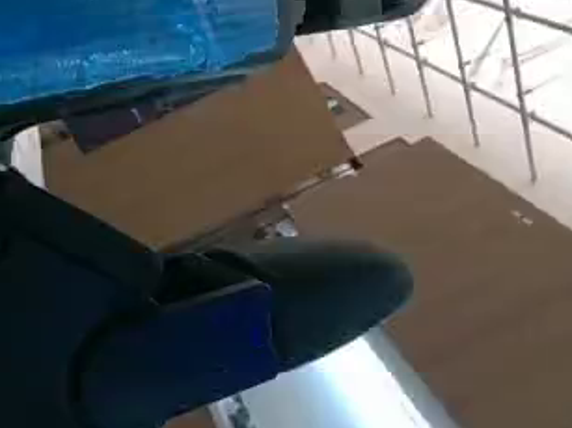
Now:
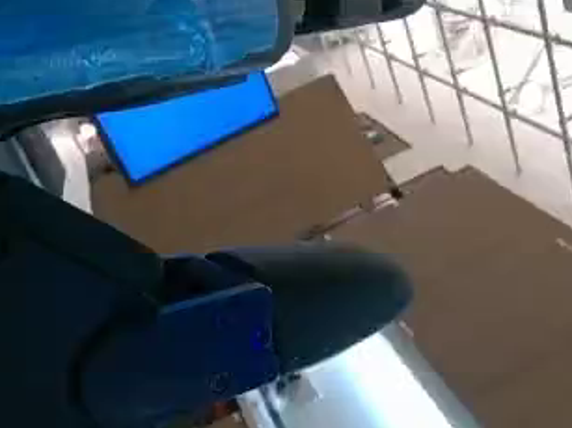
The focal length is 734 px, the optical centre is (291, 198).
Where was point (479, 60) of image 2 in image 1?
[440, 32]
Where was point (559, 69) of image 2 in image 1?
[519, 43]
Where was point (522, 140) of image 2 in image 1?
[480, 113]
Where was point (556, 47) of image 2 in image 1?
[516, 20]
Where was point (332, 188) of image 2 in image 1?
[291, 158]
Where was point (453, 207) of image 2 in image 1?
[411, 178]
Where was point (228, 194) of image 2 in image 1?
[186, 162]
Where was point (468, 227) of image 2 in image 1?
[426, 198]
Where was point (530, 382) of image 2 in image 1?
[482, 351]
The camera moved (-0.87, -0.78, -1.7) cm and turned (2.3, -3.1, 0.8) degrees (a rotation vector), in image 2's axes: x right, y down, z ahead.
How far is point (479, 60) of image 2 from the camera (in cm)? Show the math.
Same point in image 1: (440, 32)
Lens distortion: small
Corrected for the turn = (440, 32) rotated by (-2.3, 3.1, -0.8) degrees = (478, 59)
Disparity in x = 478 − 479 = -1 px, too small to triangulate
Depth ≈ 445.8 cm
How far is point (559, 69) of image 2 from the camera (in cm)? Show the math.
Same point in image 1: (519, 43)
Lens distortion: small
Corrected for the turn = (519, 43) rotated by (-2.3, 3.1, -0.8) degrees = (559, 68)
Disparity in y = 68 − 69 = -1 px, too small to triangulate
Depth ≈ 377.0 cm
